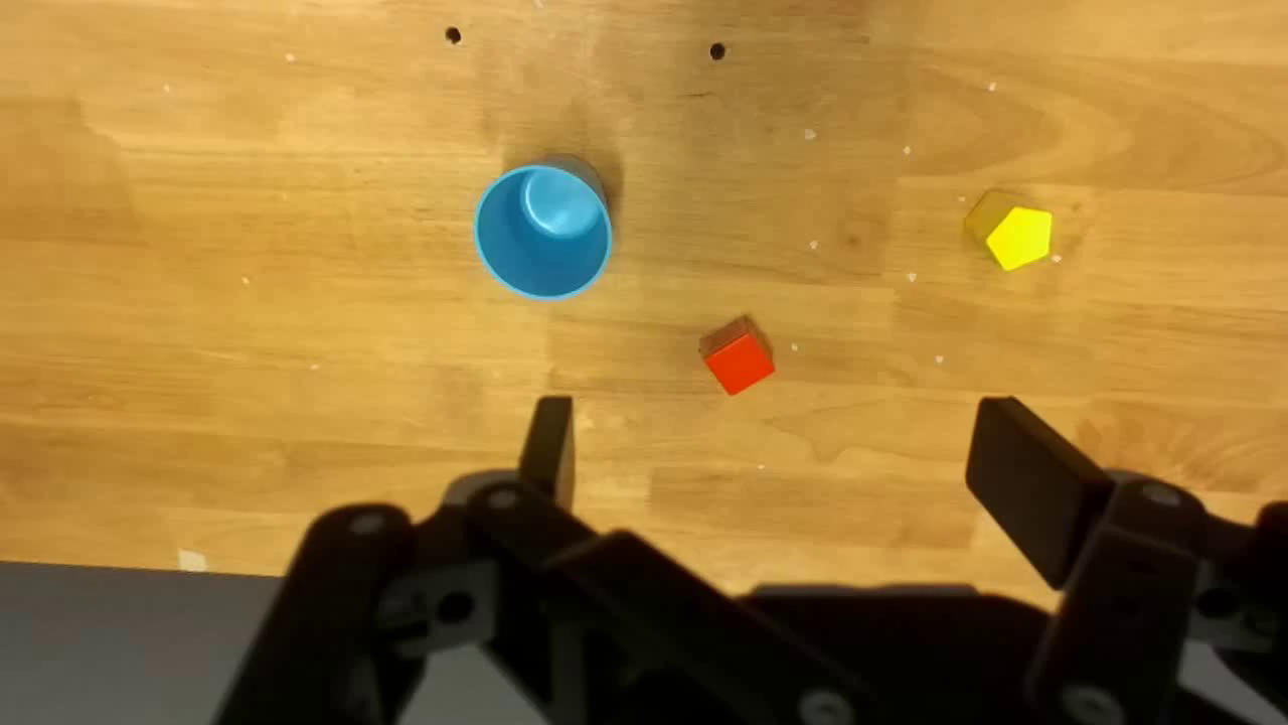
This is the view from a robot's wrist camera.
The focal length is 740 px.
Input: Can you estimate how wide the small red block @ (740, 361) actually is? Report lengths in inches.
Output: 1.8
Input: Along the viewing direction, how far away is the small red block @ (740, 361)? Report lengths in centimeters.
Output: 51.9
